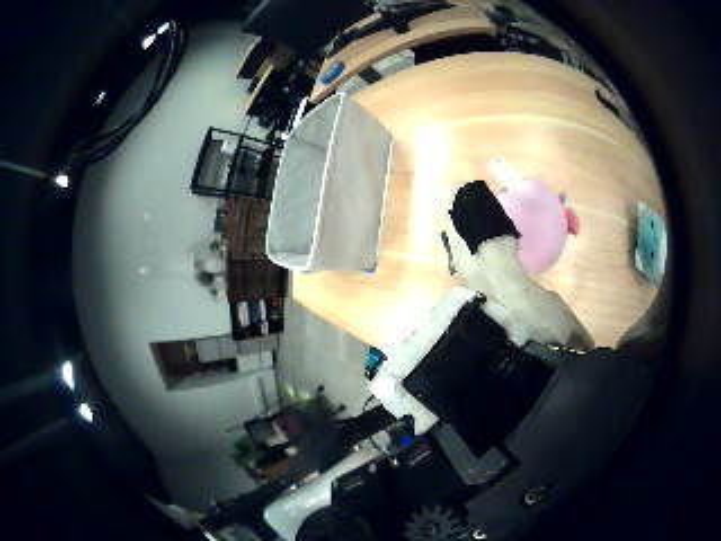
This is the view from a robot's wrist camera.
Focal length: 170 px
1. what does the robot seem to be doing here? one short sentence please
it seems to be reaching for the pink object on the wooden table.
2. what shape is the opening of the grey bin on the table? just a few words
rectangular with rounded corners
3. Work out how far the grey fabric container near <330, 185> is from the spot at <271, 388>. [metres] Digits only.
3.957
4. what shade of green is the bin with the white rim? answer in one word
grey
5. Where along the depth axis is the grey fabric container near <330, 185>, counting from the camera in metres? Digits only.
0.238
